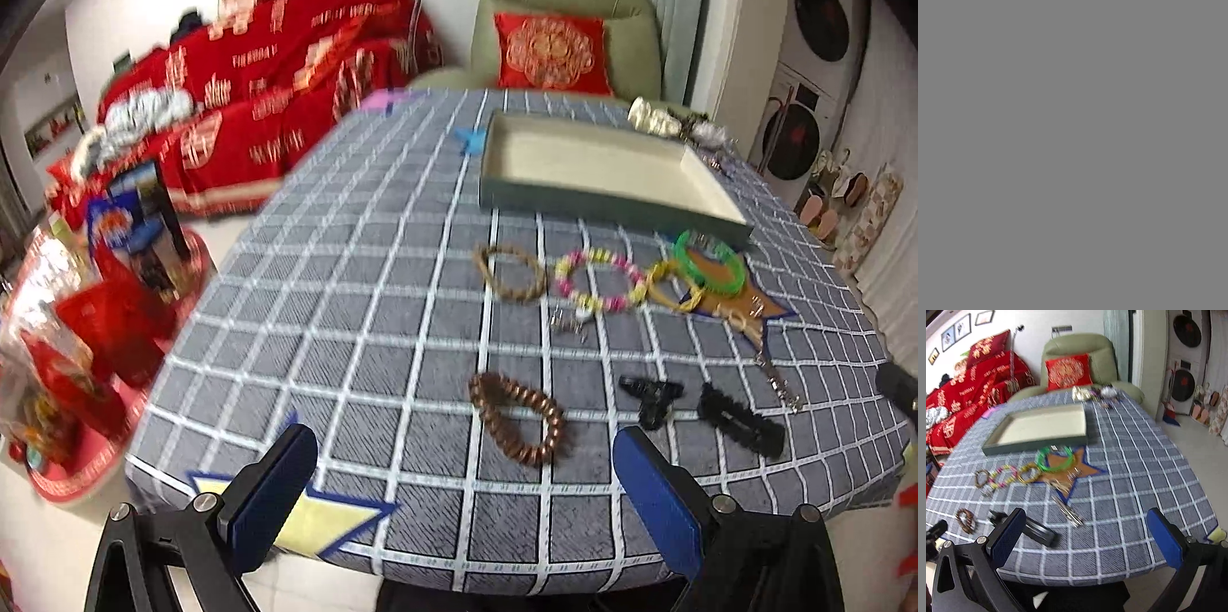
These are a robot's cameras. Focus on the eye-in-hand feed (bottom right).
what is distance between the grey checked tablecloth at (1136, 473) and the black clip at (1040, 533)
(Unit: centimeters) 20.4
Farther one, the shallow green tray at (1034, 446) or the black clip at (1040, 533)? shallow green tray
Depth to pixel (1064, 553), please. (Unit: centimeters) 17.2
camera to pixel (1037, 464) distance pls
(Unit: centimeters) 30.3
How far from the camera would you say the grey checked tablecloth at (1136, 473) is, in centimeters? 26.2
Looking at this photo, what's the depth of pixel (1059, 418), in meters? 0.457
